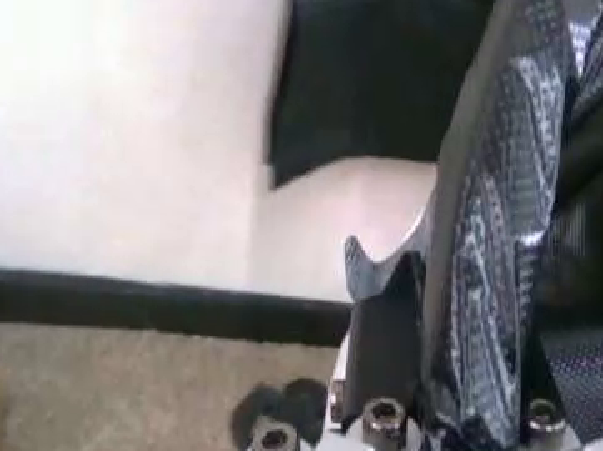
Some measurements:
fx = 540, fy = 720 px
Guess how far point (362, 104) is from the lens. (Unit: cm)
About 39.1 centimeters from the camera.
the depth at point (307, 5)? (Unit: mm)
About 332 millimeters.
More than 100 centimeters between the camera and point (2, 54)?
nope
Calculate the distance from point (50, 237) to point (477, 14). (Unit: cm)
They're about 37.4 centimeters apart.
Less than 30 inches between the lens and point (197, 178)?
yep
